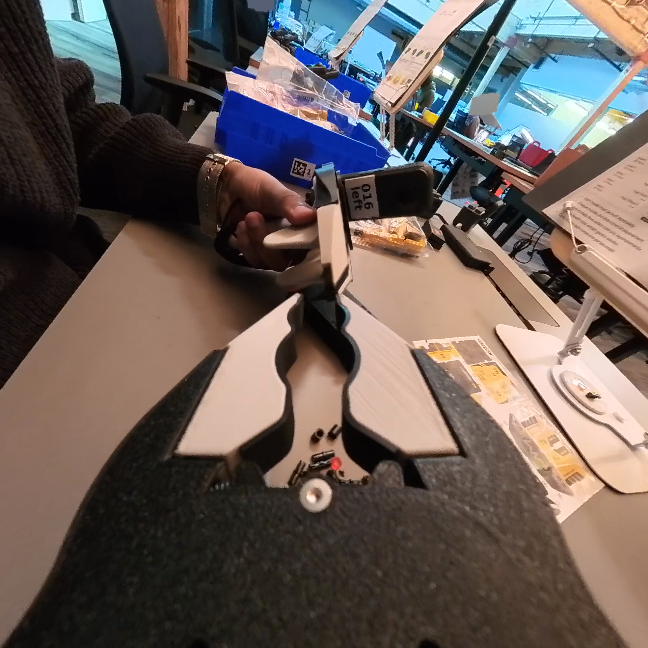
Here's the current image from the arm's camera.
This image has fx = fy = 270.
Question: Find the depth of point column 454, row 61. In inches, please. No need to be exact. Number only.
Answer: 190

Question: Which one is less deep in the scene, point column 0, row 422 or point column 306, row 346?
Answer: point column 0, row 422

Question: How far is point column 168, row 275 from me, looking through this camera, in inches? No need to be exact. Number only.
Answer: 10

Question: What depth would a depth sensor at the camera report for point column 178, row 106, in inches? No need to be exact. Number only.
Answer: 35

Question: Please report the distance between the lens and point column 354, row 363. In inches, please. No need to be exact. Number only.
Answer: 4

